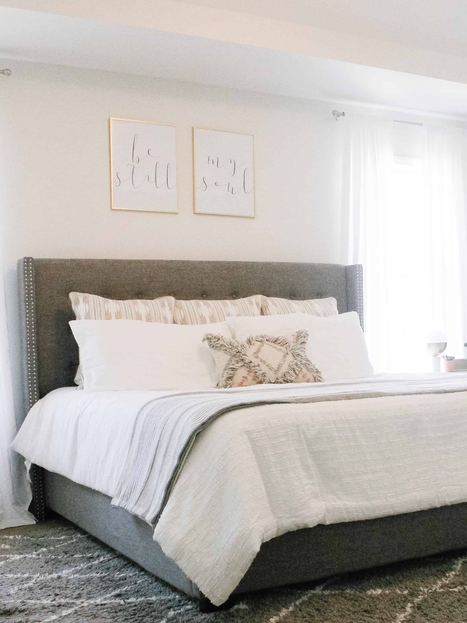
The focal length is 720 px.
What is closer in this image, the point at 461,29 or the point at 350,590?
the point at 350,590

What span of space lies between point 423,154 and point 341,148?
69cm

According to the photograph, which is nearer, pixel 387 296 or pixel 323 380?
pixel 323 380

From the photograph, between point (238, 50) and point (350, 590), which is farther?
point (238, 50)

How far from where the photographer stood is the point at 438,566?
2463mm

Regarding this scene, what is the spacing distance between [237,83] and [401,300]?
72.1 inches

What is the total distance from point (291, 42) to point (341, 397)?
7.57 feet

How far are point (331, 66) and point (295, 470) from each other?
2.81 meters

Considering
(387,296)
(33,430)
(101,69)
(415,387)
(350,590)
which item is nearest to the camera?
(350,590)

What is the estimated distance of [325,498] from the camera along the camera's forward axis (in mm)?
2155

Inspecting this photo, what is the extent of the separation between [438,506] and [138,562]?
103cm

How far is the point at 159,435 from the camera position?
2.27 m

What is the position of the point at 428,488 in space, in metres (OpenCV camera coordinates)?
(0.63, 0.58, 2.35)

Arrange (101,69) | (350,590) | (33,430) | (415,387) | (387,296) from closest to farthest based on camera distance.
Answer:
(350,590) → (415,387) → (33,430) → (101,69) → (387,296)

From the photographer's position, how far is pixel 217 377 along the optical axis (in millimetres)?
3466

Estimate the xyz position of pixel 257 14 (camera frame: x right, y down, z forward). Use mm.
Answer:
(128, -1573, 3867)

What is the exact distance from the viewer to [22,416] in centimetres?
381

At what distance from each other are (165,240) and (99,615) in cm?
250

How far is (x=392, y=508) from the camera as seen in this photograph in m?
2.26

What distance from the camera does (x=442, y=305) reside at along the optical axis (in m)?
5.15

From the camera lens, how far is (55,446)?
315 cm

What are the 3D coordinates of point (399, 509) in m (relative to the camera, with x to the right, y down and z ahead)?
(0.52, 0.62, 2.27)

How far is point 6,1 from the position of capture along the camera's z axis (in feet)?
10.8
